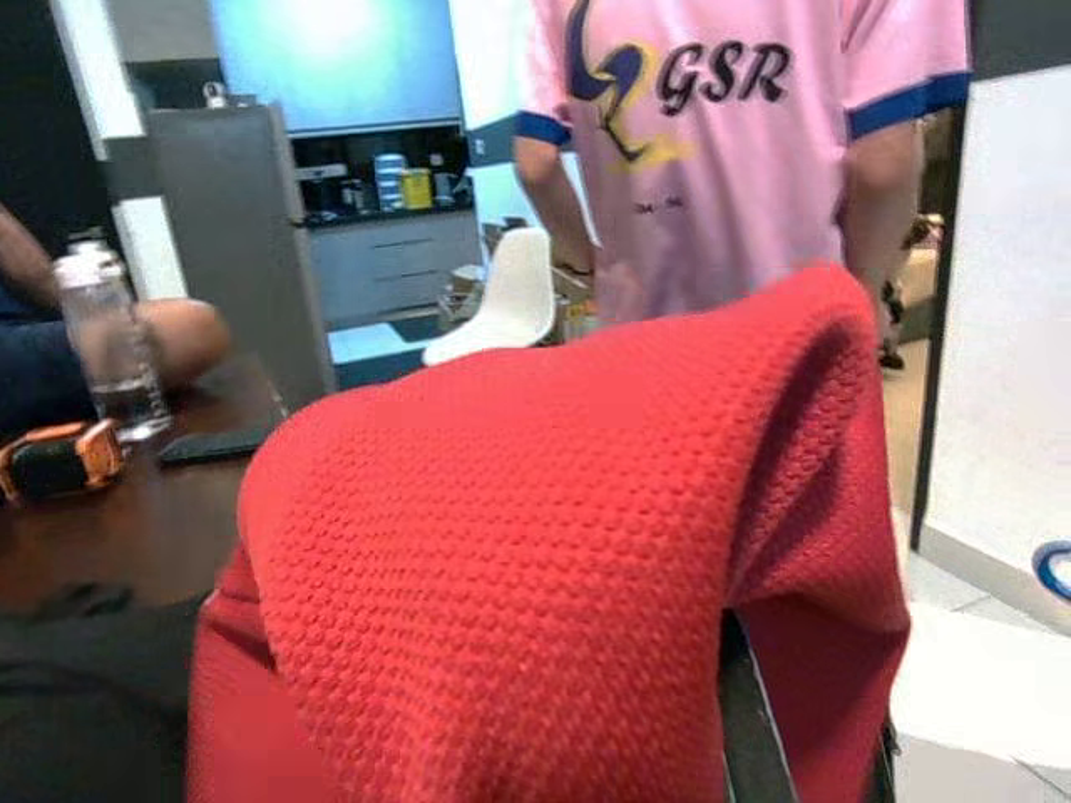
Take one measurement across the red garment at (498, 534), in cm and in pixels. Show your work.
Real size ~ 8.3 cm
Edge pixels: (241, 534), (894, 534)
Apparent size = 894 - 241 = 653 px
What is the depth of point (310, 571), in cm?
7.2
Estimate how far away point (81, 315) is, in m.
0.827
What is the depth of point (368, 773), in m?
0.064
